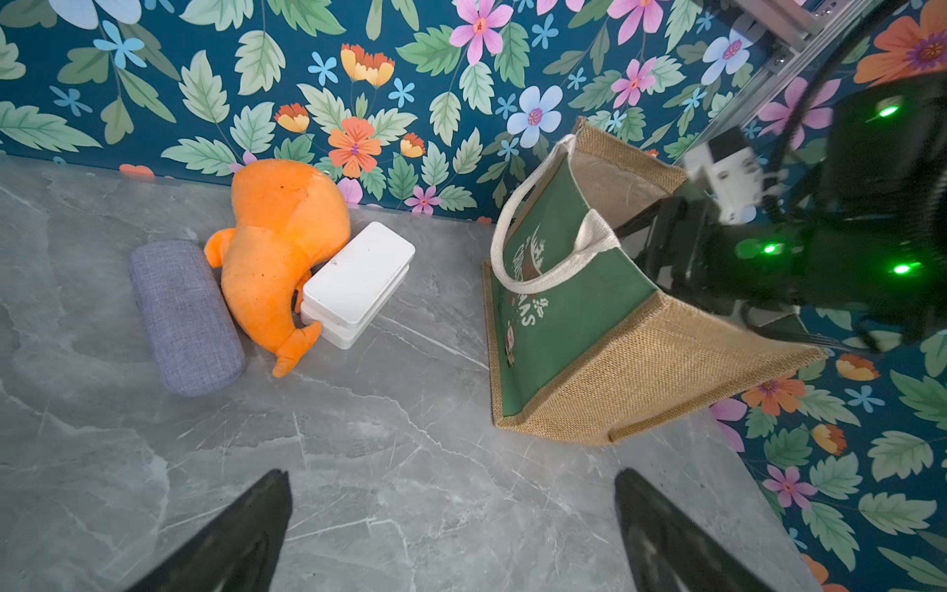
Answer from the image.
Query: In the gripper frame, what is the left/right and up/down move toward the cream handle at [594, 233] (centimeters)? Answer in a sentence.
Result: To face the cream handle at [594, 233] head-on, the hand should translate 10.9 cm right and 1.2 cm up.
Query: what sideways move puts the gripper in line with the white box at [358, 276] (centimeters)? Answer in a sentence.
Result: Compared with the fingertips, the white box at [358, 276] sits off to the side by 10.9 cm left.
Query: can u tell if the grey case at [185, 317] is left or right of gripper
Answer in a sentence.
Result: With the gripper as reference, the grey case at [185, 317] sits to the left.
Query: Should the jaws be shifted right to match up with the orange plush at [281, 240]?
Result: No
Query: How much does the wrist need to advance for the fingertips to be even with the grey case at [185, 317] (centimeters)? Answer in a sentence.
Result: In the pointing direction, the distance still to close between the jaws and the grey case at [185, 317] is 18.8 cm.
